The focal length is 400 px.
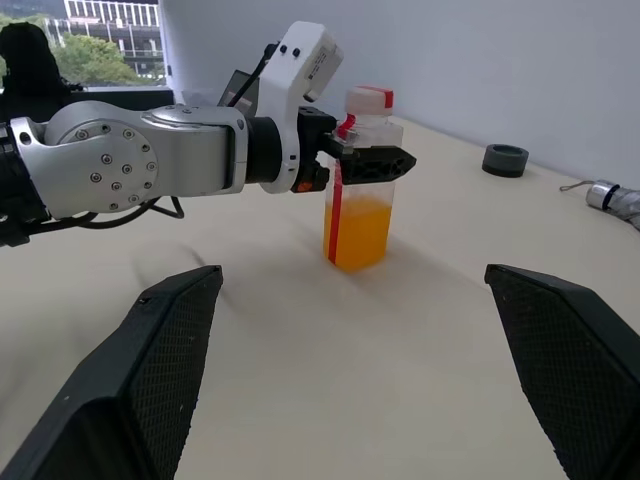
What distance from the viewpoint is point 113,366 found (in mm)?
60

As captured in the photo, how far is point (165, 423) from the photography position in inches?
2.66

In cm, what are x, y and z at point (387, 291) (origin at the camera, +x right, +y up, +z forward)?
(6.5, -4.2, 34.2)

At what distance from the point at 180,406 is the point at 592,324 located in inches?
2.97

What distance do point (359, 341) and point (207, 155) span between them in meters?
0.170

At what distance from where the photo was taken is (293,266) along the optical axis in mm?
370

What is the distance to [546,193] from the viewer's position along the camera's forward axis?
0.548 m

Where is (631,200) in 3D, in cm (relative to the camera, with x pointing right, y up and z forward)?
(38.3, 5.1, 46.6)

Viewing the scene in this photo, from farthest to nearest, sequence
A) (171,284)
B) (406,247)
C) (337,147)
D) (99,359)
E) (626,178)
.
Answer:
(626,178) > (406,247) > (337,147) > (171,284) > (99,359)

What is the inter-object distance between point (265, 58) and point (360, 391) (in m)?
0.250

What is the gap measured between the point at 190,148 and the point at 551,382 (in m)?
0.235

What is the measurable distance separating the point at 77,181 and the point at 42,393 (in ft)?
0.449

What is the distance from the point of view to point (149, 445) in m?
0.062

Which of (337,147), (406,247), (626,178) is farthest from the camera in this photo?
(626,178)

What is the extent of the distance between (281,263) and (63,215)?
7.38 inches

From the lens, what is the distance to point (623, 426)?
5.9 centimetres

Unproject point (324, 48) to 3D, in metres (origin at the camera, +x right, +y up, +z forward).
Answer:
(0.009, 0.139, 0.281)

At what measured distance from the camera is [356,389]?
253 mm

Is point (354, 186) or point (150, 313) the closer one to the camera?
point (150, 313)

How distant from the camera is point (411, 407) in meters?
0.242

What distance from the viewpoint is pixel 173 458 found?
2.77 inches

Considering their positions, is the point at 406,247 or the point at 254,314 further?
the point at 406,247

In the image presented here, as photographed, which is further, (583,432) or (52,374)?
(52,374)
